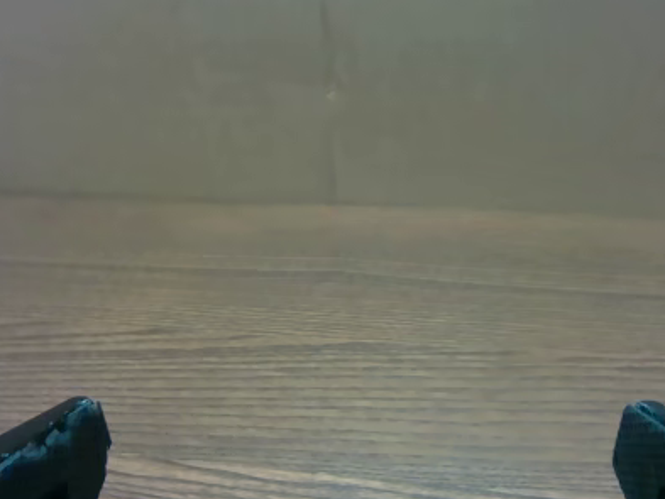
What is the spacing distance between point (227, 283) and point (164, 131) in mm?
241

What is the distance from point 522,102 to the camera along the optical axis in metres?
0.552

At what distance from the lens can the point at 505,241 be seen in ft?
1.797

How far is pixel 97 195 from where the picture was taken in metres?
0.703

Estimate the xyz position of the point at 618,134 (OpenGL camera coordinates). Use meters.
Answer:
(0.297, 0.119, -0.549)

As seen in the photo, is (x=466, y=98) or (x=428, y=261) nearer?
(x=428, y=261)

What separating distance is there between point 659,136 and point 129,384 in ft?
1.776

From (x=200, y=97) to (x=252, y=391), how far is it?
1.214 feet

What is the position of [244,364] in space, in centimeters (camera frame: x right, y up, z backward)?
(-6.2, -8.2, -40.2)

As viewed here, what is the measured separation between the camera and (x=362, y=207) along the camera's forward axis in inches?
25.03

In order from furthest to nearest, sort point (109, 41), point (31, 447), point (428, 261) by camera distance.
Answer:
point (109, 41)
point (428, 261)
point (31, 447)

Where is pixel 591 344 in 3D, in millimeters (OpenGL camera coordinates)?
(192, -70, -398)

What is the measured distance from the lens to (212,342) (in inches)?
16.79

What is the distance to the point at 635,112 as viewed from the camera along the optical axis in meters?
0.535

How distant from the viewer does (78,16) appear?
597 millimetres

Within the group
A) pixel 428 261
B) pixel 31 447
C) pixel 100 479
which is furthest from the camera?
pixel 428 261

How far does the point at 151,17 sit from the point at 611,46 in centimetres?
47.3

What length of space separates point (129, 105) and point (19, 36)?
0.140 meters

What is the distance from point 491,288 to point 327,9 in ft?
1.051

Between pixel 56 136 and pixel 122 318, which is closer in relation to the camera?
pixel 122 318

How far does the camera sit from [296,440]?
336mm

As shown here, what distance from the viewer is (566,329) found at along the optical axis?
0.417 metres

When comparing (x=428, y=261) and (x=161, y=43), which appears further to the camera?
(x=161, y=43)
